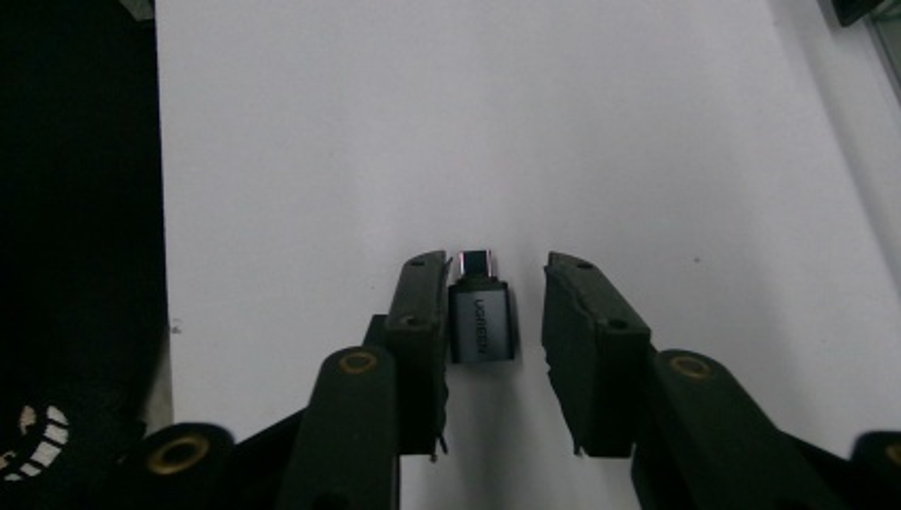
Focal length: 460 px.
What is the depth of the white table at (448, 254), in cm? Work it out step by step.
Actual size: about 17.9 cm
Edges: (168, 254), (880, 254)
Size in the image = 880 - 168 = 712 px
Distance = focal length * actual size / size in the image = 460 * 17.9 / 712 = 11.6 cm
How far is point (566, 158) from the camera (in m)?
0.121
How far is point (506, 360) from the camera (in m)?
0.105
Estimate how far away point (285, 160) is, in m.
0.124
